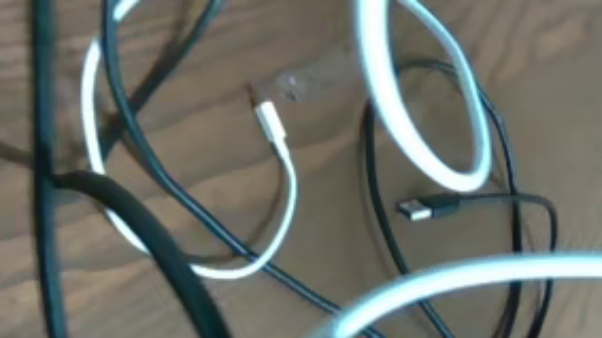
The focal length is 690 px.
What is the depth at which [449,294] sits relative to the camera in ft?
1.262

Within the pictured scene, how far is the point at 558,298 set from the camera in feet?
1.534

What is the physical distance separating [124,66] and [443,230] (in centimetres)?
20.6

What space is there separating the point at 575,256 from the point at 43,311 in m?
0.363

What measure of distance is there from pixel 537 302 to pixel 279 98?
23.5cm

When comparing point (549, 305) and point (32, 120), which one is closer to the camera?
point (32, 120)

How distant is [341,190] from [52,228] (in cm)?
15.2

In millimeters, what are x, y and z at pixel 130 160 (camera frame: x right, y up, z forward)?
(-65, 3, 261)

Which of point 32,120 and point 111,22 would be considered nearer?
point 32,120

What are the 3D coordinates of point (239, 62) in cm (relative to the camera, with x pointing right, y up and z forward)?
(-2.8, 4.7, 31.4)

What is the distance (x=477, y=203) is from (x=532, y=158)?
0.087 m

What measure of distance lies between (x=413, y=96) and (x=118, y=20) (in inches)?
7.48

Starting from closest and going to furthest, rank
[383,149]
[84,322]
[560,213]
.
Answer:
[84,322] → [383,149] → [560,213]

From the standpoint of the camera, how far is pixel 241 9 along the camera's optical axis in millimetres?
324

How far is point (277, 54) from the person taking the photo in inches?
13.10

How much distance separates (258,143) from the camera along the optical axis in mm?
309

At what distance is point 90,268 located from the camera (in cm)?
23.7

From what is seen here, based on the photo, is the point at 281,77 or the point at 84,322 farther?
the point at 281,77

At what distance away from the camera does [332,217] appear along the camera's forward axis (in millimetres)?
332

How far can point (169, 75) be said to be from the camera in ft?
0.931

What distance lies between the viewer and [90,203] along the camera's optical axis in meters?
0.244

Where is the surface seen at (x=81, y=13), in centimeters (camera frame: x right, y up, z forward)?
(-8.3, 5.8, 26.3)

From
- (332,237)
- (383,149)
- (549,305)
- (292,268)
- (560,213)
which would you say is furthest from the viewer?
(560,213)
